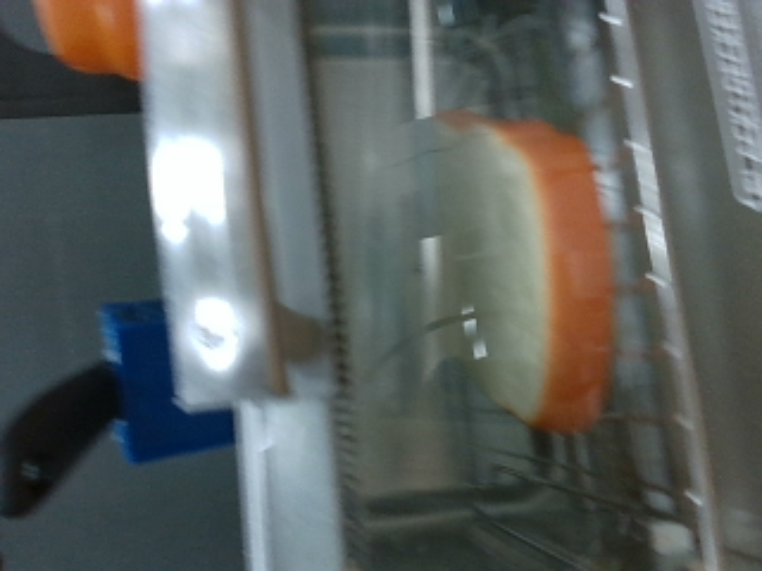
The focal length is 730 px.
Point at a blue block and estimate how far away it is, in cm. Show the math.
Pixel: (151, 429)
Edges: (158, 303), (177, 452)
Span in pixels = √((177 - 158)² + (452 - 303)²) = 150 px
Actual span ≈ 5.5 cm
Distance = focal length · actual span / span in pixels = 730 · 5.5 / 150 = 26.8 cm
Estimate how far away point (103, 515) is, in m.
0.536
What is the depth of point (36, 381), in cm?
51.1
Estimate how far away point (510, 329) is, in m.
0.245
